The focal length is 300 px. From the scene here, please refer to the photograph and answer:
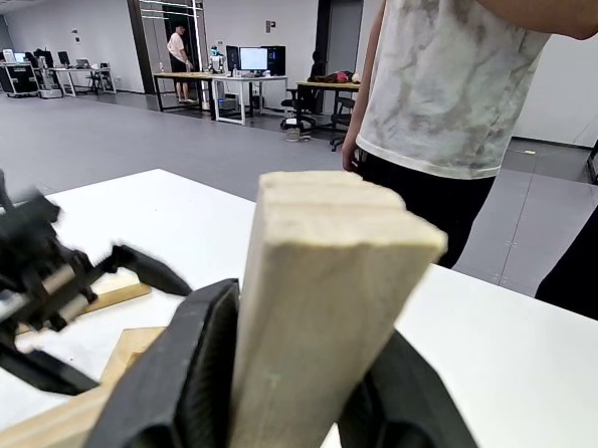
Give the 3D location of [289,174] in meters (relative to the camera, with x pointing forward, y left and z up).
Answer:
(0.074, 0.002, 0.012)

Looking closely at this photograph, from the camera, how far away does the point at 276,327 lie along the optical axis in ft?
0.175

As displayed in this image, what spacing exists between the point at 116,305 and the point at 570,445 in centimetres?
43.1

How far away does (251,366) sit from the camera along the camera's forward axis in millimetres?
56

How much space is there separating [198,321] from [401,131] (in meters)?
0.704

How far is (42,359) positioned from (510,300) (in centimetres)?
43.5

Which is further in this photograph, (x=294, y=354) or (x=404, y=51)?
(x=404, y=51)

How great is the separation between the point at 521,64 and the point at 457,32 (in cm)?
12.5

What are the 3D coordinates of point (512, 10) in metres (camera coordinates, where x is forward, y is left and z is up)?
(0.476, -0.311, 0.310)

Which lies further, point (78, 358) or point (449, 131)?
point (449, 131)

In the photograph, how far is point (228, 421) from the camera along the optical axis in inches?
2.49

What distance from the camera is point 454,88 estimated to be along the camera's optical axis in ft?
1.990

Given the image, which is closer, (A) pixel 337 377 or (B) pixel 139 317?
(A) pixel 337 377

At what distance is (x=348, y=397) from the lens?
62 mm

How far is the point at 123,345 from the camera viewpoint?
10.40 inches

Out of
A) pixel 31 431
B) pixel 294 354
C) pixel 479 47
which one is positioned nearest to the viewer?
pixel 294 354

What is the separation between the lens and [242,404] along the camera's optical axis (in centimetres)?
5.9

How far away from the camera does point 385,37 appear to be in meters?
0.676

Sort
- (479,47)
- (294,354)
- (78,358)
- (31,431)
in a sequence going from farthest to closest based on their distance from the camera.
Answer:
1. (479,47)
2. (78,358)
3. (31,431)
4. (294,354)

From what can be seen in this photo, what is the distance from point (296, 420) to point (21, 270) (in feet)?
0.639

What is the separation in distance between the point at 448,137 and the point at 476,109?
6.3 cm

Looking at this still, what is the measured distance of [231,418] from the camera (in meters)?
0.063

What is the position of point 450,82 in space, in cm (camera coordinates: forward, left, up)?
(60.6, -28.4, 26.3)
